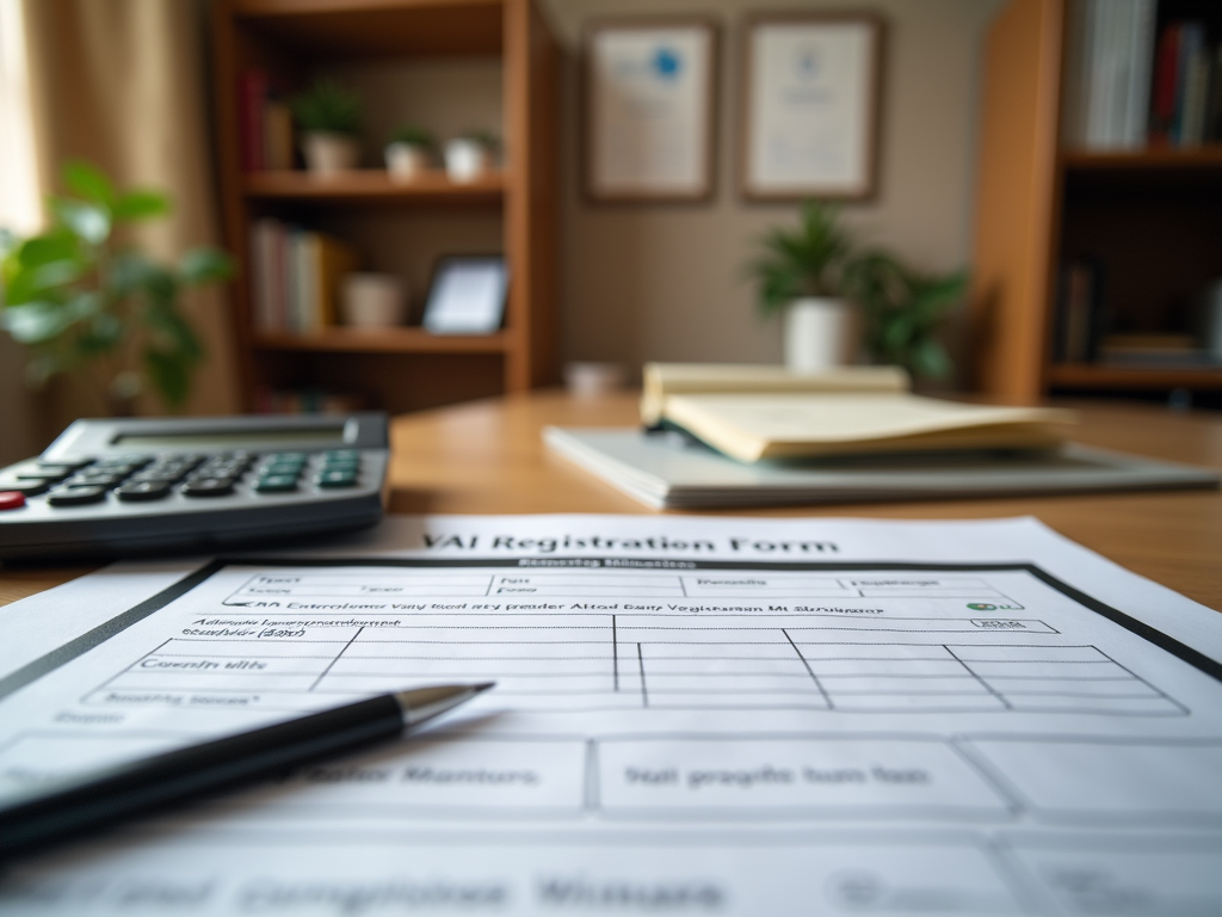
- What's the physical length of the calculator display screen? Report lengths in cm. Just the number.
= 8.5
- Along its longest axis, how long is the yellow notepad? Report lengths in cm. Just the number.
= 17.9
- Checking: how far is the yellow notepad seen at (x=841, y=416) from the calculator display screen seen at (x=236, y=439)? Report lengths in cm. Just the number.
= 24.9
